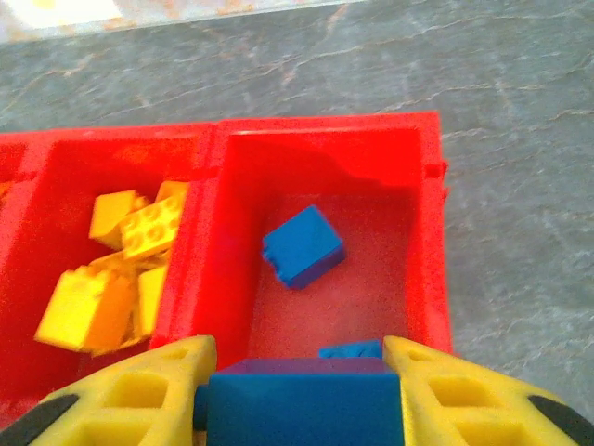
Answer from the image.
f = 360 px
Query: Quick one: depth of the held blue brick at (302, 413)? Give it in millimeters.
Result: Approx. 66 millimeters.
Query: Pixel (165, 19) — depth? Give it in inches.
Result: Approx. 15.1 inches.
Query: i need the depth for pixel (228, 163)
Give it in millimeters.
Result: Approx. 199 millimeters.
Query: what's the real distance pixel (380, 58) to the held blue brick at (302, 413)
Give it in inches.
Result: Approx. 11.7 inches.
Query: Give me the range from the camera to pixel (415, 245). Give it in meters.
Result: Approx. 0.190 meters.
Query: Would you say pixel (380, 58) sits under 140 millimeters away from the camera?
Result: Nope.
